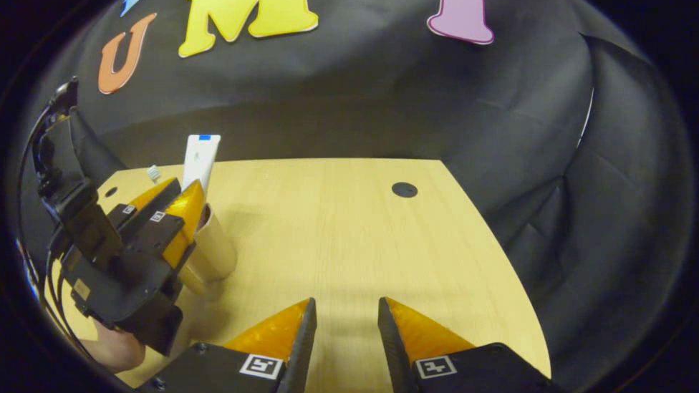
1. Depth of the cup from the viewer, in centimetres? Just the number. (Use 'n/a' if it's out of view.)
24.6
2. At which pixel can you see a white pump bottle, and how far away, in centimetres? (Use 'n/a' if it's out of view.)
n/a
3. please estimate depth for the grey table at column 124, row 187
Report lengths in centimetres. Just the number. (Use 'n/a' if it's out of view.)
n/a
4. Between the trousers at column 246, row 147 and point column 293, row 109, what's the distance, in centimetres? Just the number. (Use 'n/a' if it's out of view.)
n/a
